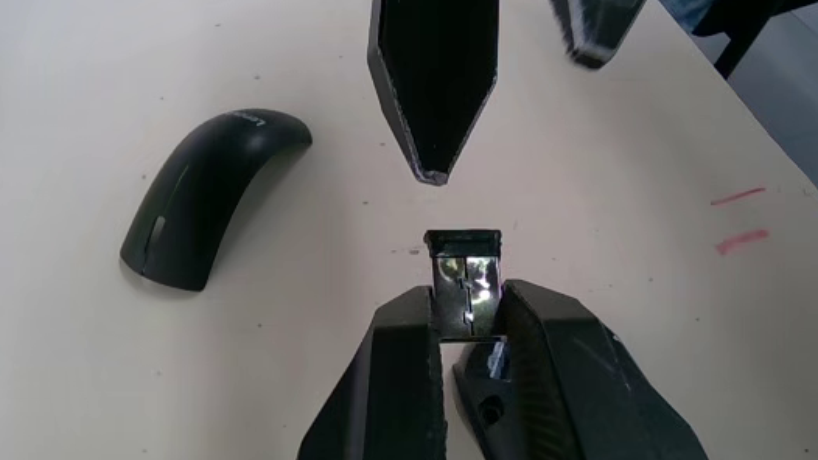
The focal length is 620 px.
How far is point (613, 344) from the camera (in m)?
0.08
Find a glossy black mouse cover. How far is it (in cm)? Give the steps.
Location: (196, 191)
Edge pixels: (145, 277), (269, 111)
Size in pixels = √((269 − 145)² + (277 − 111)²) = 207 px
Actual size ≈ 10.1 cm
Distance from the camera = focal length × actual size / size in pixels = 620 × 10.1 / 207 = 30.3 cm
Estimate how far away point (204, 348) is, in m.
0.26
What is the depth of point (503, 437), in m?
0.19
